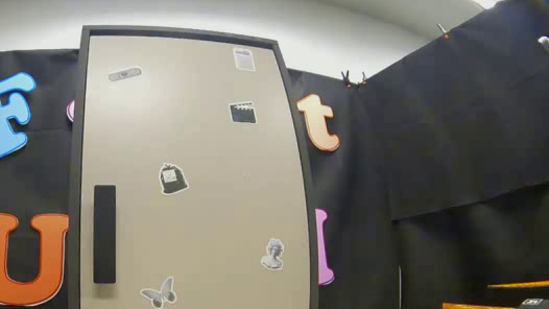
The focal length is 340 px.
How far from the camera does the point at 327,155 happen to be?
1.276m

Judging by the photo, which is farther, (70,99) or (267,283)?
(70,99)

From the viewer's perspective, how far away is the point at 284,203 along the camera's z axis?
0.524 m

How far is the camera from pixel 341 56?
1969mm

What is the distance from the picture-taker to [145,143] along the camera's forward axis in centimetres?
45.9

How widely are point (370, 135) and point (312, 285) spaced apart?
1043 mm

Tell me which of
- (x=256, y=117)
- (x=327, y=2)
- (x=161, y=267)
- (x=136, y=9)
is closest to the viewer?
(x=161, y=267)

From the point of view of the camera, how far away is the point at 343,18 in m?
2.216

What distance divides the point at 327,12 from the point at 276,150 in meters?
2.006

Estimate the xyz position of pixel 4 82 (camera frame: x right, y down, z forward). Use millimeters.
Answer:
(-834, -326, 818)

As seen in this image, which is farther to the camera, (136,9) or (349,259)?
(136,9)

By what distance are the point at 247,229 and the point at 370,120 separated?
1125 mm

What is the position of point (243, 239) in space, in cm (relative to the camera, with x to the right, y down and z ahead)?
(-4.2, 13.9, 47.1)

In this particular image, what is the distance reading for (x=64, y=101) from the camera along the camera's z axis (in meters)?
0.913

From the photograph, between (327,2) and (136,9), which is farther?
(327,2)

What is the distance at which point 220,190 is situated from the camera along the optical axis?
48.3cm

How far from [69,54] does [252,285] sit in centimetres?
109.4

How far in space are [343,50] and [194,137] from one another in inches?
69.96

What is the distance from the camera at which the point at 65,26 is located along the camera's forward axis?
1.390 meters

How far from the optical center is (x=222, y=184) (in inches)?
19.22

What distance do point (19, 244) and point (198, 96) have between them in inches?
25.55

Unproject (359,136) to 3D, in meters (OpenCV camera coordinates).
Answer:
(0.369, -0.098, 1.402)

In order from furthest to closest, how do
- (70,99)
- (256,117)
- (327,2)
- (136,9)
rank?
(327,2)
(136,9)
(70,99)
(256,117)
